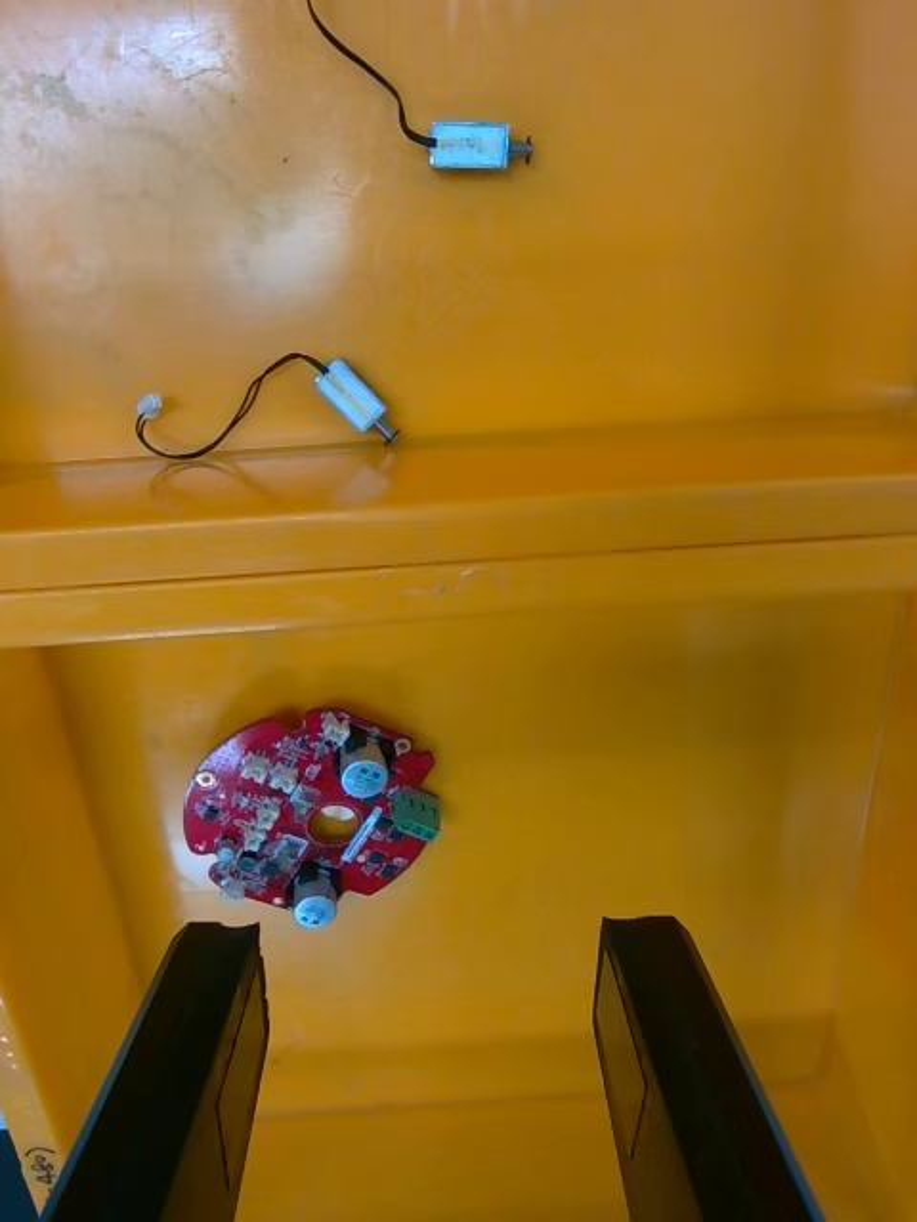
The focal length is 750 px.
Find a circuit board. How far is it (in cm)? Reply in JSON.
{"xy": [352, 799], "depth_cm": 27.1}
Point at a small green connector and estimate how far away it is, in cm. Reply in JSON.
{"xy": [411, 812], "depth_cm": 27.0}
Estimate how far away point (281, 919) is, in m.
0.304
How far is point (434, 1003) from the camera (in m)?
0.322
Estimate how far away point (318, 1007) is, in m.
0.322
